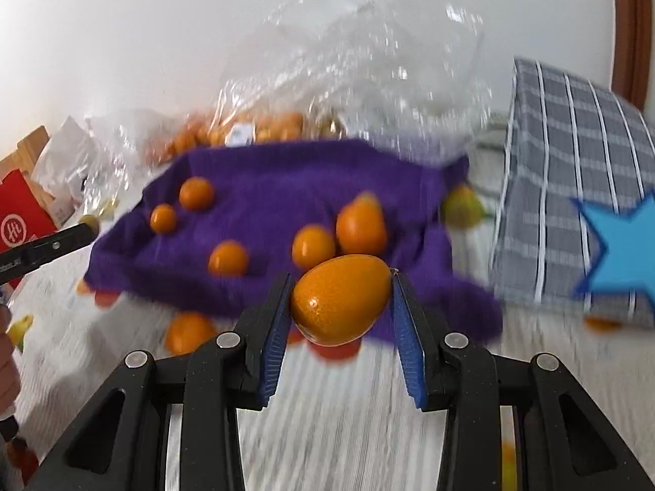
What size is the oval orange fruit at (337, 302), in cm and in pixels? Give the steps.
True span ~ 4.0 cm
Edge pixels: (294, 321), (392, 278)
Span in pixels = sqrt((392 - 294)**2 + (321 - 278)**2) = 107 px
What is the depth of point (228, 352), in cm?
7.1
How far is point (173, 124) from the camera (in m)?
0.46
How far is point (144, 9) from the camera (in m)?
0.44
